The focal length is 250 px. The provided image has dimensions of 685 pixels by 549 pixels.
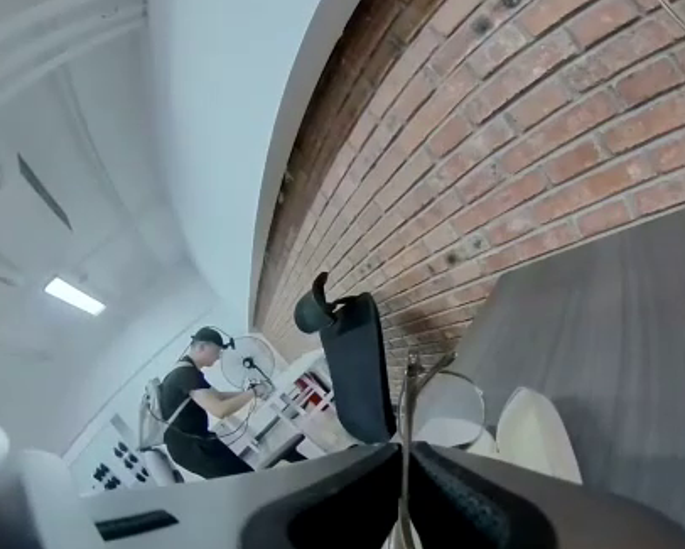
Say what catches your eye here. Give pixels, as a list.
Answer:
- person (194, 401)
- glasses (437, 397)

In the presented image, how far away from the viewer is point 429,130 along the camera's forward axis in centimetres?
52.2

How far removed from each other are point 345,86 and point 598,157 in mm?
609

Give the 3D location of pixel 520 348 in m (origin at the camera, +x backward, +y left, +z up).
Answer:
(-0.275, -0.238, -0.096)

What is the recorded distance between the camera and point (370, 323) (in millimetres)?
739

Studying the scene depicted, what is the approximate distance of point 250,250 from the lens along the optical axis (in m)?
1.497

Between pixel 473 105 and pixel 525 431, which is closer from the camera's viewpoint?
pixel 525 431

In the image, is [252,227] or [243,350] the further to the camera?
[243,350]

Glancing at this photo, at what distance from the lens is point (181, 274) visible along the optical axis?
4.368 metres

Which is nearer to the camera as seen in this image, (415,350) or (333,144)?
(333,144)

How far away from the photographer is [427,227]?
0.668m

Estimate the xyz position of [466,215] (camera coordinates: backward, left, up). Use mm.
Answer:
(-558, -288, 151)

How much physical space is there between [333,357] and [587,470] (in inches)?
38.78

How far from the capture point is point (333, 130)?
2.428 feet

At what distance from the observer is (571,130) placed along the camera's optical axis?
11.98 inches

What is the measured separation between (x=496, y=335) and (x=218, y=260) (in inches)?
101.05

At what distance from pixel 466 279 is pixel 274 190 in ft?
2.661

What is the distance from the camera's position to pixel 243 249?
159.0cm
